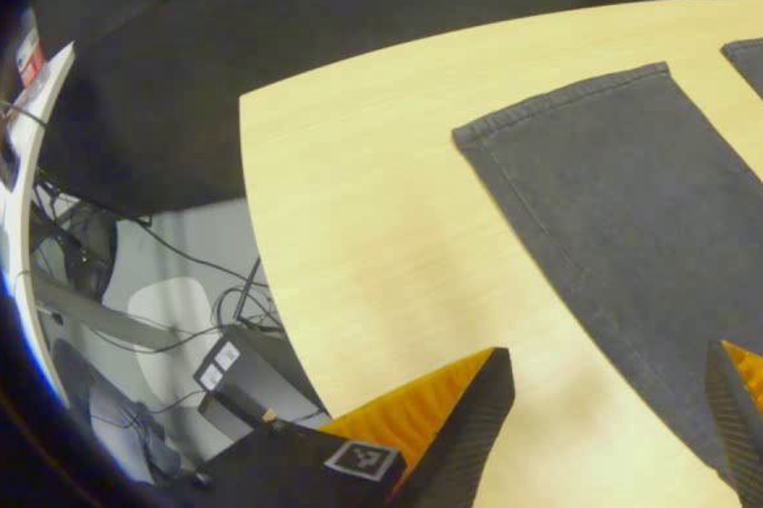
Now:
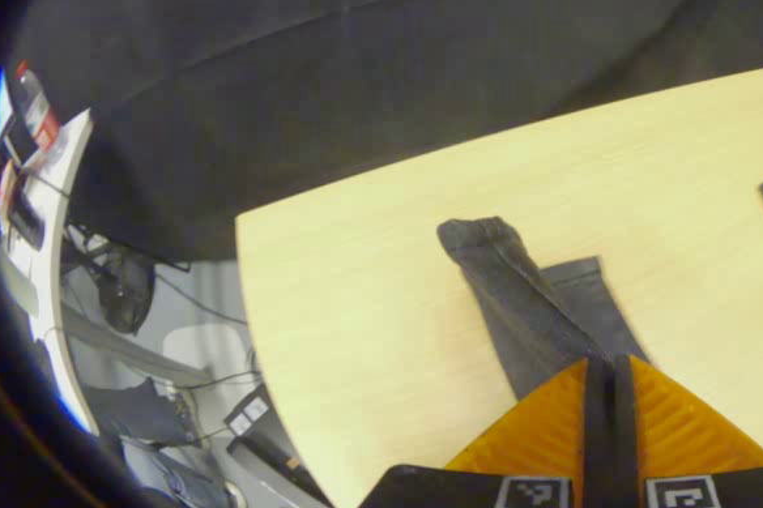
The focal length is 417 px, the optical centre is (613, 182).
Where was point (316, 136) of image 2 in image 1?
[299, 62]
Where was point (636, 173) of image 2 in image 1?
[650, 55]
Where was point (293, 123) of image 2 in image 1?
[278, 48]
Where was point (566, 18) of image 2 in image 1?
out of view
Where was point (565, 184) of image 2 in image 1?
[590, 58]
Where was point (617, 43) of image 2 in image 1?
out of view
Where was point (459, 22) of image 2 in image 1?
out of view
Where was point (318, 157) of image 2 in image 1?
hidden
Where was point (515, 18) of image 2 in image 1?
out of view
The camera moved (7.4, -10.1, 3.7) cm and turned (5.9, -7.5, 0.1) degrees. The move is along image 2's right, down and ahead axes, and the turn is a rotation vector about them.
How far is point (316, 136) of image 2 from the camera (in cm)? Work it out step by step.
In image 1: (299, 62)
Lens distortion: too large to triangulate
Depth by eye: about 74.6 cm
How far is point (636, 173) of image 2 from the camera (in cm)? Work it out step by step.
In image 1: (650, 55)
Lens distortion: too large to triangulate
Depth by eye: about 39.9 cm
